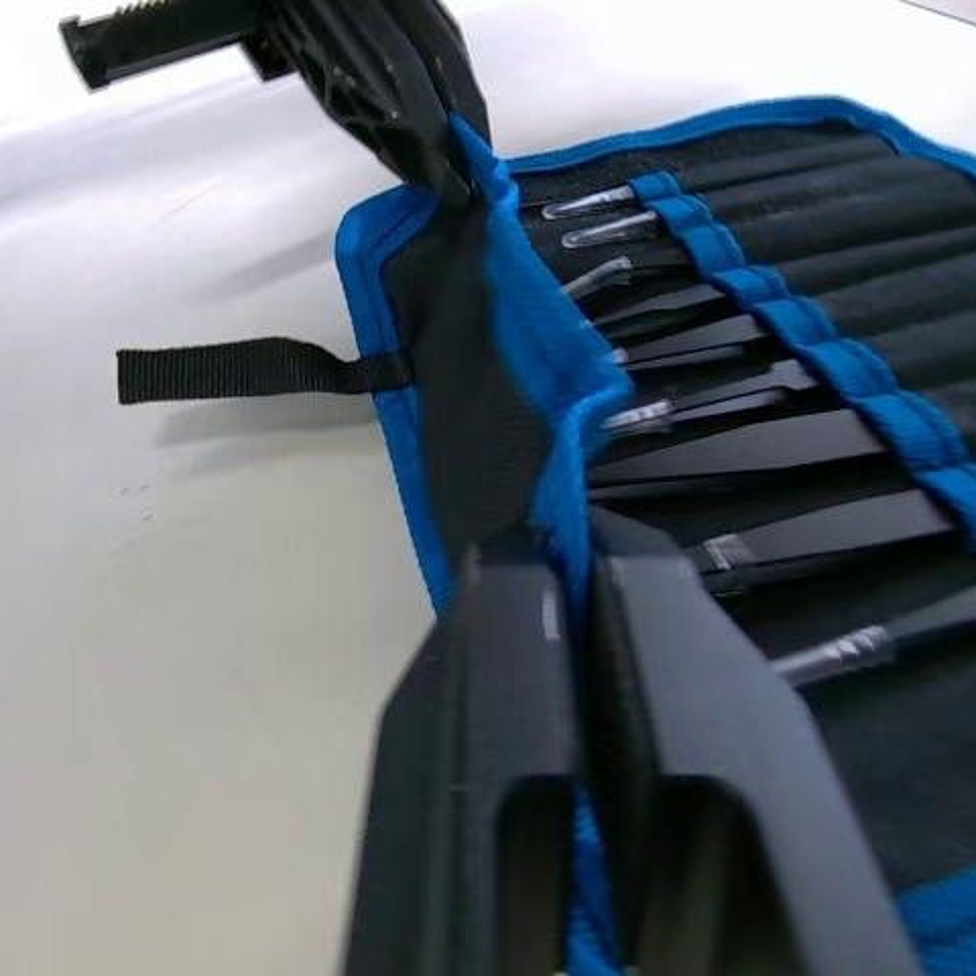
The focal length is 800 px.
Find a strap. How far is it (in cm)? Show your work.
Pixel: (259, 367)
Edge pixels: (118, 374), (408, 361)
Size in the image = sqrt((408 - 118)^2 + (374 - 361)^2) = 290 px
True size ≈ 7.2 cm
Distance = focal length * true size / size in the image = 800 * 7.2 / 290 = 19.9 cm
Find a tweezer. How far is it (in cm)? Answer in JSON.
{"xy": [796, 547], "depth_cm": 13.5}
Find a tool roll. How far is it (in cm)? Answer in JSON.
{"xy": [787, 334], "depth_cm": 17.4}
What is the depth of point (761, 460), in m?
0.15
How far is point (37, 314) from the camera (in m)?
0.26
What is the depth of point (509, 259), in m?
0.15
